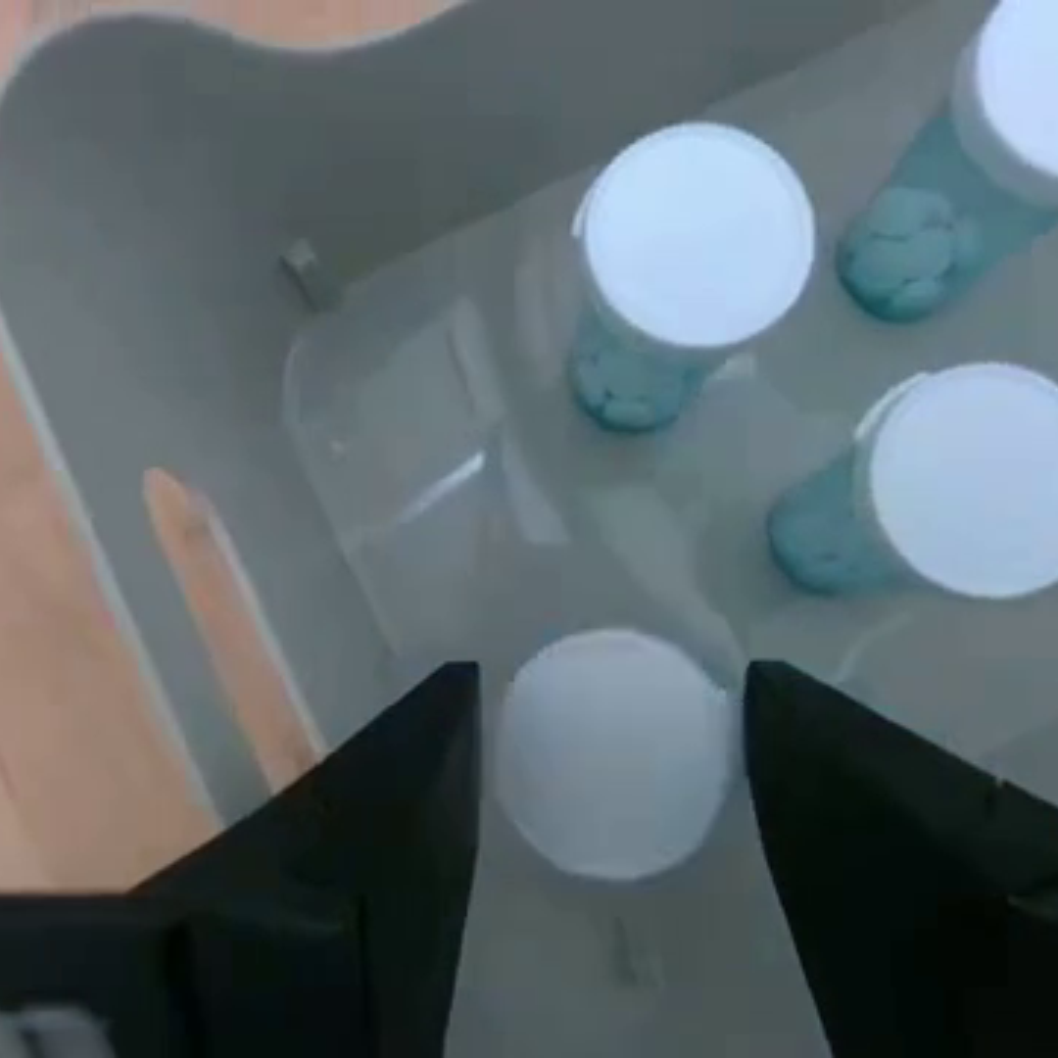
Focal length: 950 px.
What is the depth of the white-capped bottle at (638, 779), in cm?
9.5
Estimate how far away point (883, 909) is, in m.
0.073
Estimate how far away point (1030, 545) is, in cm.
10.2
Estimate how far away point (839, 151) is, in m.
0.171
